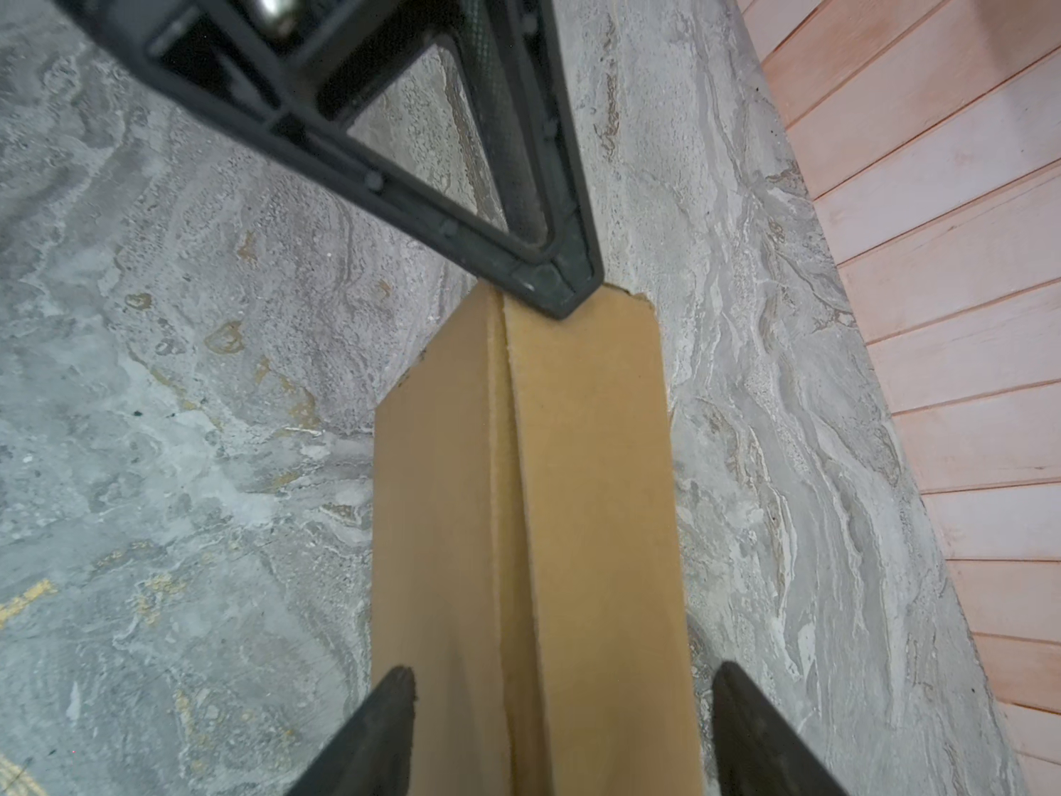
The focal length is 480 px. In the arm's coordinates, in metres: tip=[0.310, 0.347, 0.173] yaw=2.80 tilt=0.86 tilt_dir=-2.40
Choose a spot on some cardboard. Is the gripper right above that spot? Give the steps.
Cardboard: pixel (527, 555)
Going straight down, the gripper lands at: (571, 693)
Gap right in the image ≈ -0.011 m
Gap up in the image ≈ 0.024 m
Image right, in the arm's axes = (cos(yaw), sin(yaw)) = (cos(2.80), sin(2.80)) = (-0.942, 0.335)
Image up, in the arm's axes = (-sin(yaw), cos(yaw)) = (-0.335, -0.942)
Move = gap right × image right + gap up × image up = -0.011 × (-0.942, 0.335) + 0.024 × (-0.335, -0.942) = (0.002, -0.026) m
Goal = tip + move = (0.310, 0.347) + (0.002, -0.026) = (0.312, 0.321) m
Length of the move = √(0.002² + (-0.026)²) = 0.026 m
Lined up (within 0.02 m)? 0.026 ≥ 0.02, so no
